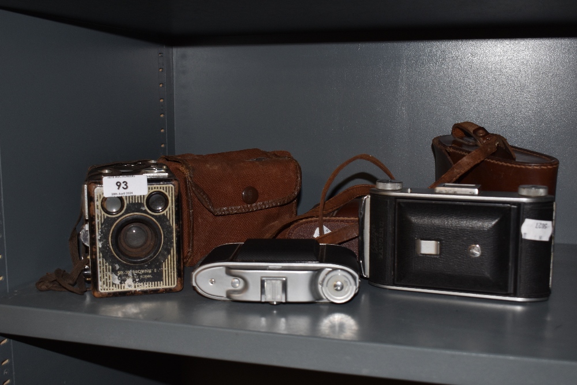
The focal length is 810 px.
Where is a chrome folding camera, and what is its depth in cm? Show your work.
Location: (459, 241)
Edges: (360, 232), (551, 248)
Apparent size = √((551 − 360)² + (248 − 232)²) = 192 px
Real size ≈ 14.6 cm
Depth = focal length × real size ÷ apparent size = 810 × 14.6 ÷ 192 = 61.6 cm
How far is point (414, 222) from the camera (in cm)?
62.8
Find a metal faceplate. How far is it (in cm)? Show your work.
Location: (276, 281)
Edges: (192, 280), (358, 283)
Apparent size = √((358 − 192)² + (283 − 280)²) = 166 px
Real size ≈ 12.4 cm
Depth = focal length × real size ÷ apparent size = 810 × 12.4 ÷ 166 = 60.5 cm
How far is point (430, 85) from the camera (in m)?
0.830
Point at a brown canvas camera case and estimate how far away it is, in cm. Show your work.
Location: (232, 197)
Edges: (182, 215), (299, 171)
Apparent size = √((299 − 182)² + (215 − 171)²) = 125 px
Real size ≈ 11.6 cm
Depth = focal length × real size ÷ apparent size = 810 × 11.6 ÷ 125 = 75.2 cm
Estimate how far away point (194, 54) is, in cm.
89.6
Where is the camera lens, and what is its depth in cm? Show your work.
Location: (136, 239)
Edges: (111, 245), (161, 232)
Apparent size = √((161 − 111)² + (245 − 232)²) = 52 px
Real size ≈ 4.0 cm
Depth = focal length × real size ÷ apparent size = 810 × 4.0 ÷ 52 = 62.3 cm
